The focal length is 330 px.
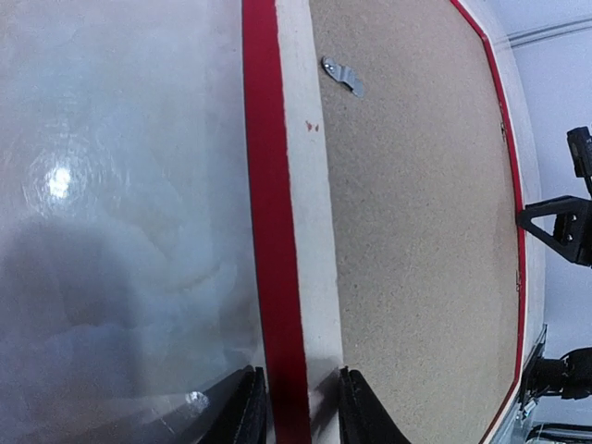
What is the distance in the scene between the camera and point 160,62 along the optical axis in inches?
3.22

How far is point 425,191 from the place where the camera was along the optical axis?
154 millimetres

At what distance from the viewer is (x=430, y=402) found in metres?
0.152

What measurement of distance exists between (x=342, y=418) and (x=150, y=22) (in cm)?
13.4

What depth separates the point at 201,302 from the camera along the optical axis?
0.087 meters

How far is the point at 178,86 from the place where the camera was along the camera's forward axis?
0.086 m

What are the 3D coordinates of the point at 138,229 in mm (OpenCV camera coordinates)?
(-41, 2, 77)

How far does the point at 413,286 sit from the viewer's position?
14.1 cm

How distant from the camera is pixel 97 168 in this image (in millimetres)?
71

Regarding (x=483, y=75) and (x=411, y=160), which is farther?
(x=483, y=75)

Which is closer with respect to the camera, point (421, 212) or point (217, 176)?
point (217, 176)

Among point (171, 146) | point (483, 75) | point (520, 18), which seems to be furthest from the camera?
point (520, 18)

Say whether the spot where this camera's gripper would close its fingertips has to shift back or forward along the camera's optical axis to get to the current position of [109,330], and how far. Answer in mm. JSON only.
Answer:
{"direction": "back", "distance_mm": 25}

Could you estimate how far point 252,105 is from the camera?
0.319 feet

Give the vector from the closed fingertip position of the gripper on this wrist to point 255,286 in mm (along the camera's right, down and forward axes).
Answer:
(-14, -31, 4)

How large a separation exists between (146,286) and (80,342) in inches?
0.92

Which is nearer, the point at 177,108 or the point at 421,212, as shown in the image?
the point at 177,108

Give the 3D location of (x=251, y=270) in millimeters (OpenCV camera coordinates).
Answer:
(-14, 15, 98)

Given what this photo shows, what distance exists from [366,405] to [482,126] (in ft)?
0.808

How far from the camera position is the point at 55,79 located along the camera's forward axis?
0.204 feet

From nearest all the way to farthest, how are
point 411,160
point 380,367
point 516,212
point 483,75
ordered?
point 380,367, point 411,160, point 483,75, point 516,212

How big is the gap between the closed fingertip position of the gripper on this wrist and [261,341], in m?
0.019

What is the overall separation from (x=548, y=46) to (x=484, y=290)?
2.706ft

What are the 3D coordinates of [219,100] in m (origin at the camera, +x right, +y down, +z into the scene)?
(-0.024, -0.038, 0.095)

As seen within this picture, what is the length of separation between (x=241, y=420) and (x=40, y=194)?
7.1 cm

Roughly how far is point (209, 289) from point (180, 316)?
0.011m

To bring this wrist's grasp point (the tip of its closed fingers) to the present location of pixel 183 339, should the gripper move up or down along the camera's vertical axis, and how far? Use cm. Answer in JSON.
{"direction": "up", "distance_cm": 1.9}
